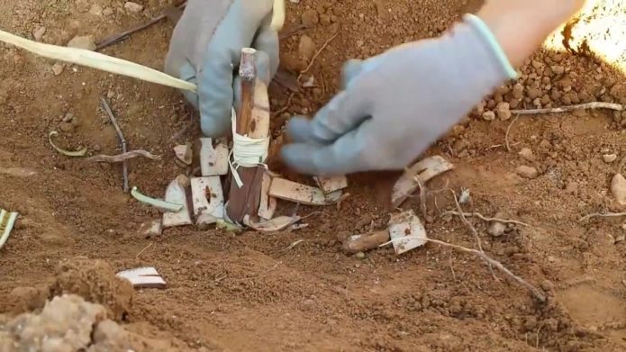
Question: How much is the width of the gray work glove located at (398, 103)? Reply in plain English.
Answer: Something like 8.2 cm.

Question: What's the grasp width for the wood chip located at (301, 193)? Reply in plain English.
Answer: Maybe 1.6 cm.

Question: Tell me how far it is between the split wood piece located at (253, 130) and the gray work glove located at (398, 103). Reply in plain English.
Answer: About 11.8 cm.

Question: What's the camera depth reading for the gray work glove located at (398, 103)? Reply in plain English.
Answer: It's roughly 81.6 cm from the lens.

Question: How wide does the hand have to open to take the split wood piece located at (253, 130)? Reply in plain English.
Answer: Somewhere near 2.5 cm.

